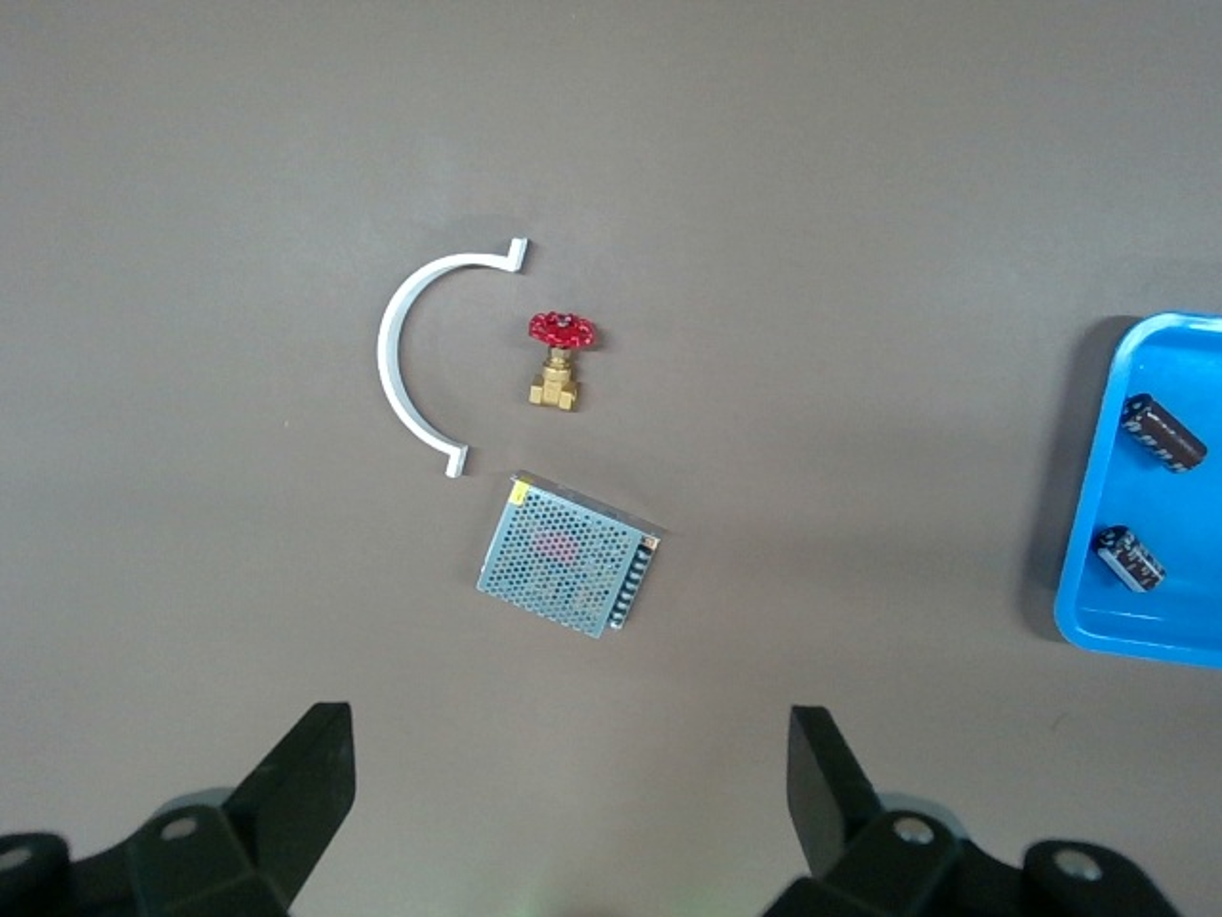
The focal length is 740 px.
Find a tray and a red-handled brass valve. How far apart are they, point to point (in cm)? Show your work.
Tray: pixel (1169, 358), depth ≈ 56.3 cm
Red-handled brass valve: pixel (566, 333), depth ≈ 56.1 cm
Difference across the image ≈ 46.3 cm
Depth difference = 56.3 - 56.1 = 0.2 cm
Straight-line distance = √(difference across the image² + depth difference²) = √(46.3² + 0.2²) = 46.3 cm
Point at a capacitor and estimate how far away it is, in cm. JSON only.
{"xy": [1117, 545], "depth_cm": 56.3}
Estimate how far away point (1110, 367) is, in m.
0.543
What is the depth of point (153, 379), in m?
0.637
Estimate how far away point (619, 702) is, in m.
0.654
